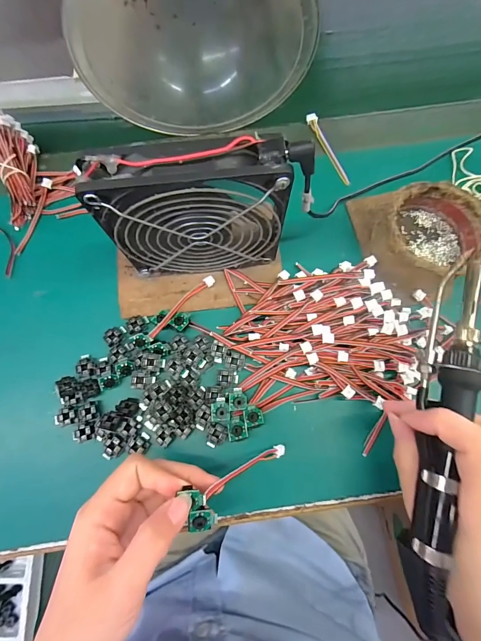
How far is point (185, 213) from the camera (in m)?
0.21
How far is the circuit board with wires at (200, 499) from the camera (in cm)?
22.0
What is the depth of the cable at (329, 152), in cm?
31.8
